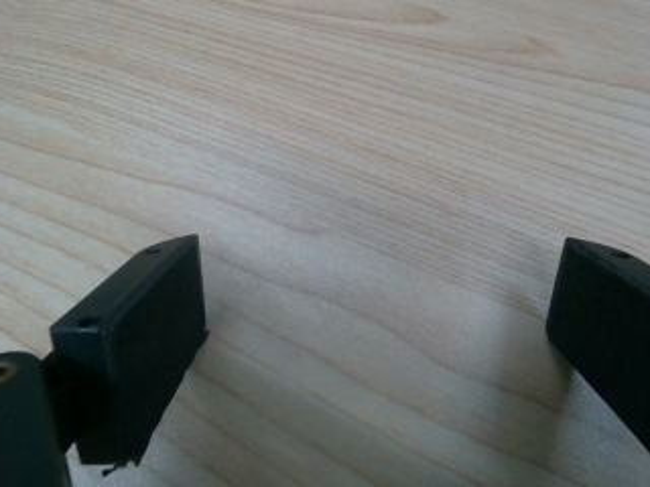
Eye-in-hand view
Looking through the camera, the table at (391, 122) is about 130 millimeters away.
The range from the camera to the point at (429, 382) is 96 millimeters.
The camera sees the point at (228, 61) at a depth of 143 millimeters.
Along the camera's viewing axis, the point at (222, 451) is 91 millimeters out.
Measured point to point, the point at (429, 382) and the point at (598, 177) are 76 millimeters apart.
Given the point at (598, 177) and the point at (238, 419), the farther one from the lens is the point at (598, 177).
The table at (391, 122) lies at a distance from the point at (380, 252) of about 43 millimeters.
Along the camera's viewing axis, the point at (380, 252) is 111 millimeters out.
